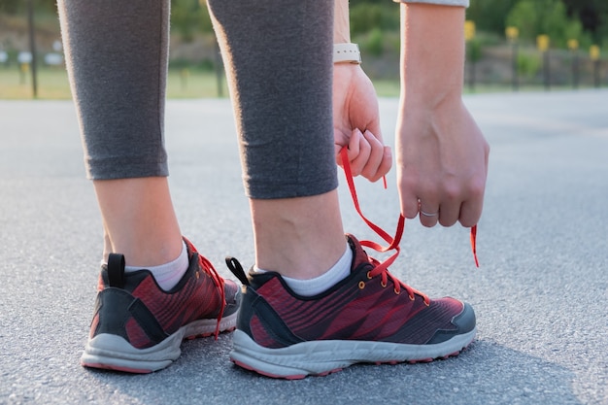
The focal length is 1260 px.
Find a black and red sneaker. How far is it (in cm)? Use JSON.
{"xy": [343, 322], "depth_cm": 140.4}
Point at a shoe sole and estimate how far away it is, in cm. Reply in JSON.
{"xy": [335, 355], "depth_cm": 139.3}
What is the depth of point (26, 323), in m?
1.564
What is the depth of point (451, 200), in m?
1.347
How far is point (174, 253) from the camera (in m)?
1.437
